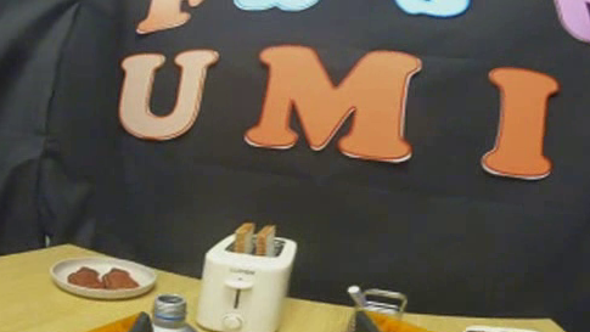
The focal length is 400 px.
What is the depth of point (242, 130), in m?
0.935
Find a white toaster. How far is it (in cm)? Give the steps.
Location: (246, 279)
Endpoints: (202, 276), (286, 290)
Size in the image = √((286 - 202)² + (290 - 276)²) = 85 px
Real size ≈ 13.2 cm
Depth = focal length · real size / size in the image = 400 · 13.2 / 85 = 62.1 cm
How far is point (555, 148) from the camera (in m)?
0.655
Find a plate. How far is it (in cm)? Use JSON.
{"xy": [100, 264], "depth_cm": 85.1}
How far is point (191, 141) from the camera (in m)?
0.988
